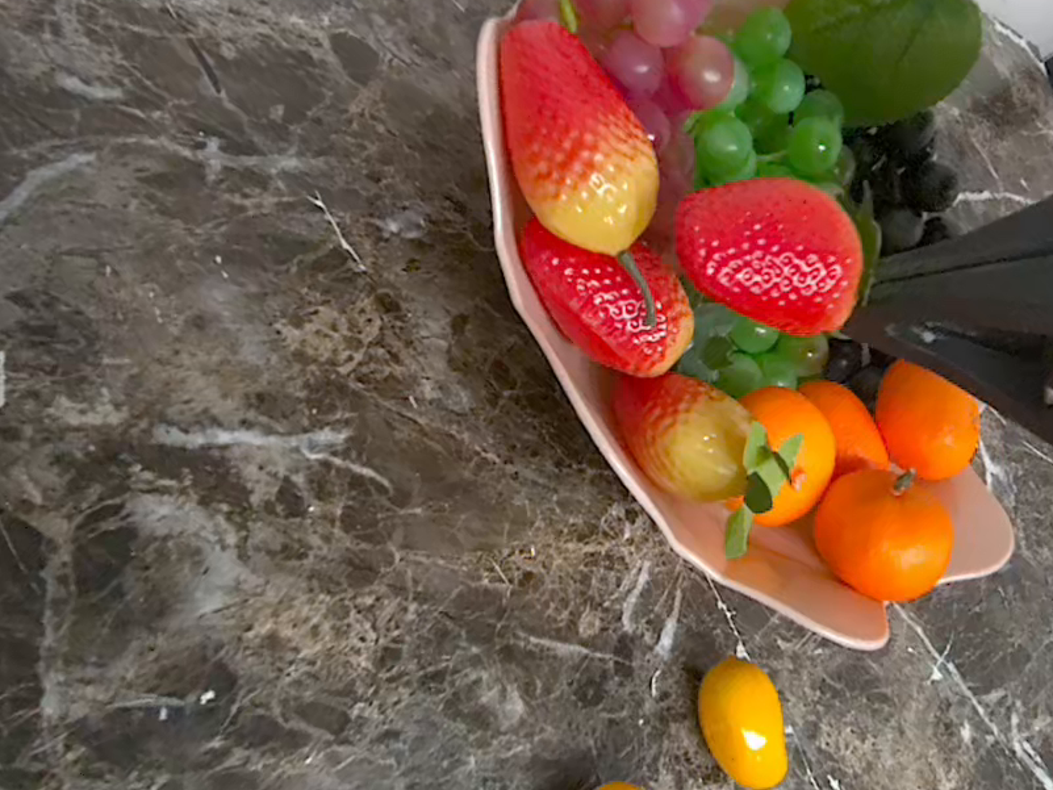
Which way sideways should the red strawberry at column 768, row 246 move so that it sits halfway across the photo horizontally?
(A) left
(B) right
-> A
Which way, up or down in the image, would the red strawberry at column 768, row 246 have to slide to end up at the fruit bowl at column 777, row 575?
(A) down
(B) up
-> A
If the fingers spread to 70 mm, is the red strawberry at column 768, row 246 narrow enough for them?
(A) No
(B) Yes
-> B
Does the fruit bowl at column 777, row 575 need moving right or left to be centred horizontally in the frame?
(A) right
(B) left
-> B
